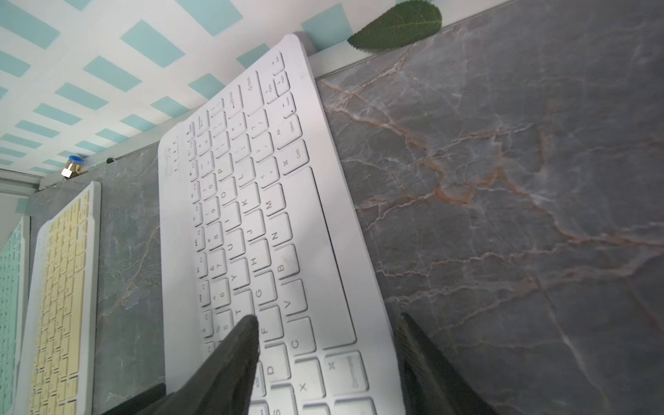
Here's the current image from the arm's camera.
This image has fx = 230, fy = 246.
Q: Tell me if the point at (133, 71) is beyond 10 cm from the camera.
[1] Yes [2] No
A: [1]
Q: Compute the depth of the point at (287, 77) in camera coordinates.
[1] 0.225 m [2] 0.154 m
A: [2]
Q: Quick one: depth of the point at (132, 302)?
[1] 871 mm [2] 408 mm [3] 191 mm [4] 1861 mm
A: [3]
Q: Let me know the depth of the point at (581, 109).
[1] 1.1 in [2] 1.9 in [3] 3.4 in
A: [3]
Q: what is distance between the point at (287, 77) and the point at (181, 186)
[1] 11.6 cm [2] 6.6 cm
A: [1]
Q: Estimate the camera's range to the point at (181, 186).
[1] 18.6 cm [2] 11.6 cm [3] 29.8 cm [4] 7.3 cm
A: [1]
